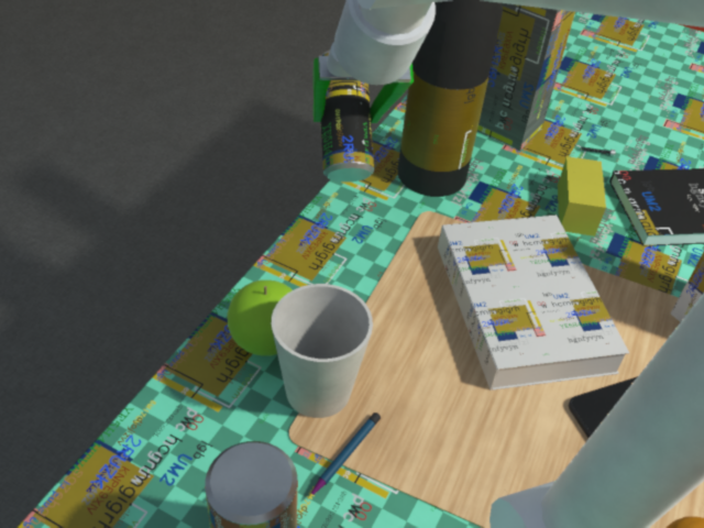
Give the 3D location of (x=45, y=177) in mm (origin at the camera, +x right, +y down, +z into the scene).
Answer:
(-796, -225, 2109)

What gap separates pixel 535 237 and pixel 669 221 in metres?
0.185

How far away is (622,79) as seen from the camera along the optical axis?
1.201m

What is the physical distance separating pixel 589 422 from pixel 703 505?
11.9cm

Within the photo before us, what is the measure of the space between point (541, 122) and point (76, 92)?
1.701m

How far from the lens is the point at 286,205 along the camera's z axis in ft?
6.871

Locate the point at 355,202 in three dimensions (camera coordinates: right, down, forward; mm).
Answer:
(5, -74, 971)

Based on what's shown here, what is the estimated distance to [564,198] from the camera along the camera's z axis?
3.133 feet

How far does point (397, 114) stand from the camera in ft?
3.614

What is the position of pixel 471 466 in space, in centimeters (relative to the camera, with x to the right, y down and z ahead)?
(10.8, 18.4, 72.9)

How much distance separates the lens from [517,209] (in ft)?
3.219

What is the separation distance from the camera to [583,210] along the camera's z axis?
36.67 inches

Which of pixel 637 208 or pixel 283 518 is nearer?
pixel 283 518

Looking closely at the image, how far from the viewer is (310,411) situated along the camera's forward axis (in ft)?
2.447

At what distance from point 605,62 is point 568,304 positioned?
0.561m

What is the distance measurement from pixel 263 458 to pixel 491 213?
19.41 inches

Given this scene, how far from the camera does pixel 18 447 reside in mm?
1564

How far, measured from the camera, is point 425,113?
0.909 metres

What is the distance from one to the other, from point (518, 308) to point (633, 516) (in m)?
0.390
